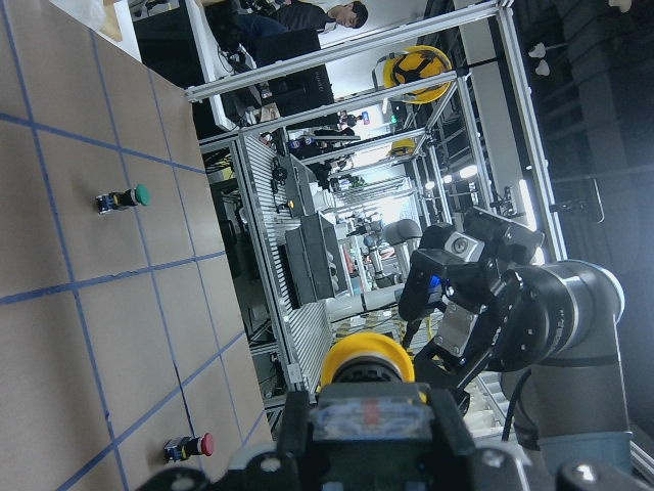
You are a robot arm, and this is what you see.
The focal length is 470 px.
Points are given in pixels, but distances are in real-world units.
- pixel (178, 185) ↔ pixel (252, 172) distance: 87.6 cm
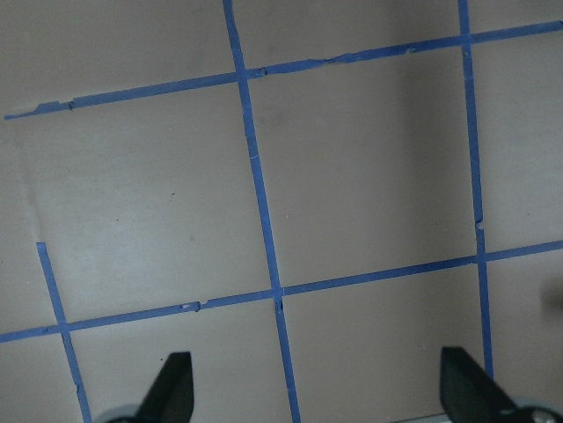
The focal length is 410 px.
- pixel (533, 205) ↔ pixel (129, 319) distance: 47.9 cm
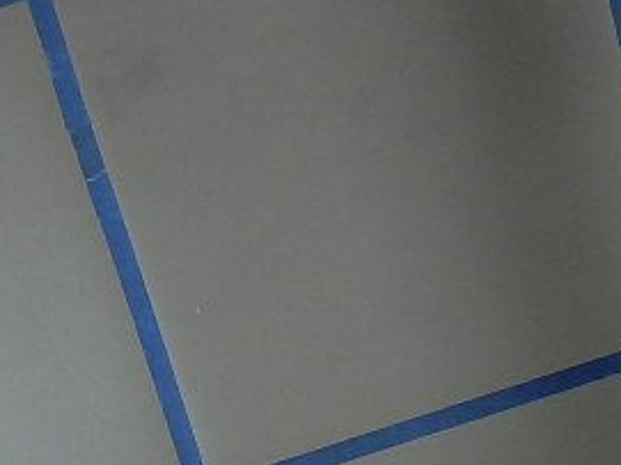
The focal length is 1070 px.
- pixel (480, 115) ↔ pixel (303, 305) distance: 11.3 cm
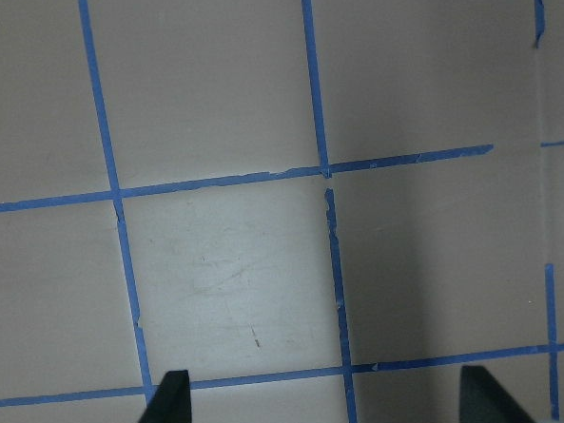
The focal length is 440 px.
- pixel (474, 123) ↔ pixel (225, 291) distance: 33.9 cm
